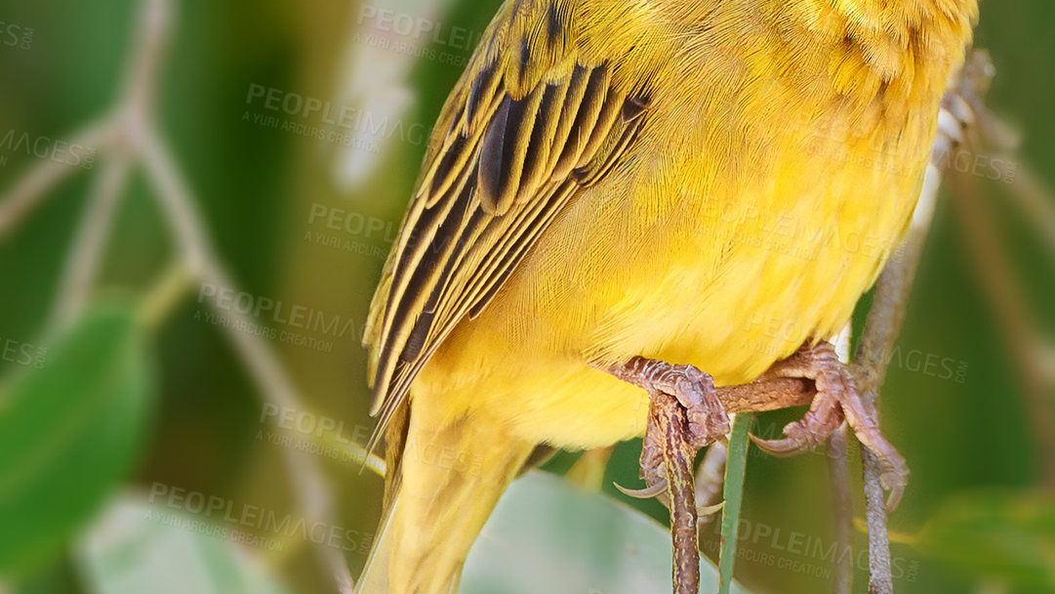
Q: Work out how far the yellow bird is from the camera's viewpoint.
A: About 28.2 cm
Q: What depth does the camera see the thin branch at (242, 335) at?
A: About 33.5 cm
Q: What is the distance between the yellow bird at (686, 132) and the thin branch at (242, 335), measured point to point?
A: About 9.4 cm
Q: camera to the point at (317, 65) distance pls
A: About 34.7 cm
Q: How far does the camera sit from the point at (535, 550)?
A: About 30.1 cm
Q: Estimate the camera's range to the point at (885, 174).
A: About 28.0 cm
